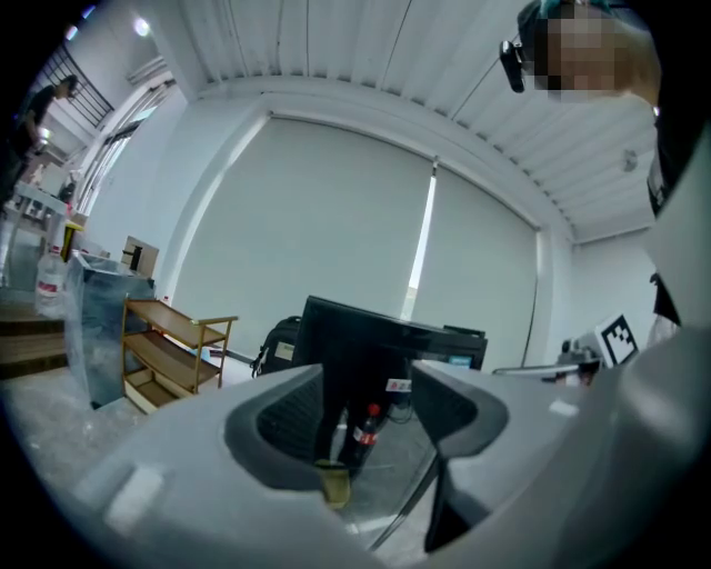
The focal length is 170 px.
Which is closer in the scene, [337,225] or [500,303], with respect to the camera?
[337,225]

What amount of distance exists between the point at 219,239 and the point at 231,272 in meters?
0.300

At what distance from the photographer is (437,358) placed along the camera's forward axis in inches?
11.32

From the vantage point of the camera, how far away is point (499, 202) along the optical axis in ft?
5.144

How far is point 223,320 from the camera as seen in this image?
793 mm

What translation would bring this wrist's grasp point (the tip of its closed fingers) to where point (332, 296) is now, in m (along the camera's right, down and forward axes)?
(-0.206, 0.039, 1.082)

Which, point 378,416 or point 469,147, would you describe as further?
point 469,147

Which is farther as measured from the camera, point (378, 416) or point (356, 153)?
point (356, 153)

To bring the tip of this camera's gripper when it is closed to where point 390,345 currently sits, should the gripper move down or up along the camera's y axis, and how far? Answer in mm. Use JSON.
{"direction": "down", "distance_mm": 51}

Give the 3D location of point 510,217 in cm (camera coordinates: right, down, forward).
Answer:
(185.3, -81.8, 158.0)

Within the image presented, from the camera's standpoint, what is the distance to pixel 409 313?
126.2 centimetres

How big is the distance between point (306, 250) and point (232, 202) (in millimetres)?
774

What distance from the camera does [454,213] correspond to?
4.671 ft

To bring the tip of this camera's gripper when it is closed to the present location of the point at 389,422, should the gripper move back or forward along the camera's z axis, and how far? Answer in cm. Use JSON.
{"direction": "forward", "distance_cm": 15.3}

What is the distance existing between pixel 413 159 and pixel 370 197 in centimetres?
71.4

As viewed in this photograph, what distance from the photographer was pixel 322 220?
1.225 m

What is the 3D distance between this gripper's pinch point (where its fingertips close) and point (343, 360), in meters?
0.164

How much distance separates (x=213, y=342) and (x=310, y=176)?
139.8 cm

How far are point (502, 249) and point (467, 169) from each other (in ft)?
3.143

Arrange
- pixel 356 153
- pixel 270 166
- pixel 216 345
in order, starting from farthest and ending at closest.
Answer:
pixel 356 153 > pixel 270 166 > pixel 216 345

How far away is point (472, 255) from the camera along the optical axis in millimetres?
1412

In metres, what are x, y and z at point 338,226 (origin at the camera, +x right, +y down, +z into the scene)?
(-0.169, -0.440, 1.242)

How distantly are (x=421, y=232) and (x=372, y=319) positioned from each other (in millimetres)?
1293

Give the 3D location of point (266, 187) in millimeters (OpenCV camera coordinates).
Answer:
(-775, -792, 1163)

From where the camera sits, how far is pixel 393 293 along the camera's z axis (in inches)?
49.74

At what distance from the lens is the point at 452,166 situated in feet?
4.754

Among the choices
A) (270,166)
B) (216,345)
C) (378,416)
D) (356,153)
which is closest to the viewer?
(378,416)
